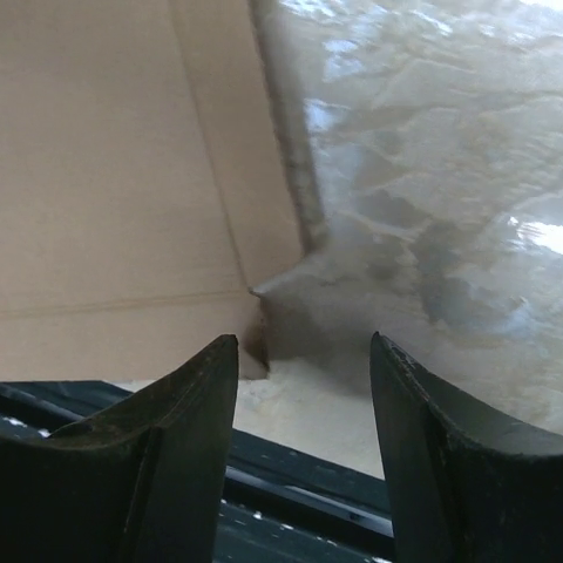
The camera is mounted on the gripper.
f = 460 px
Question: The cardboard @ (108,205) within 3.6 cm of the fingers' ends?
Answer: No.

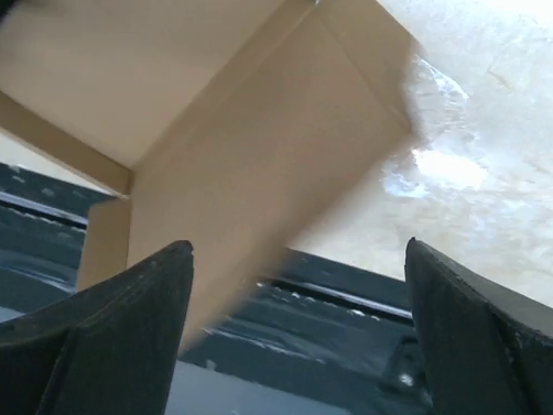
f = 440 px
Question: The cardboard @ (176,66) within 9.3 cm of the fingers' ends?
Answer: No.

